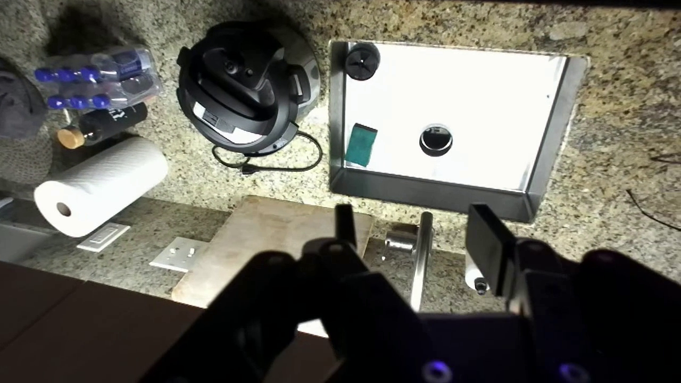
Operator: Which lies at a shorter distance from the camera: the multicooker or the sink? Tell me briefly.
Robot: It looks like the multicooker is nearer.
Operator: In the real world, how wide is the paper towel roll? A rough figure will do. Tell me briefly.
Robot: That'd be about 15 centimetres.
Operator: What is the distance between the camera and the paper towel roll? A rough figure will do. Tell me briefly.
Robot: Around 95 centimetres.
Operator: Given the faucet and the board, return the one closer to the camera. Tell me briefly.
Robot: The faucet, it seems.
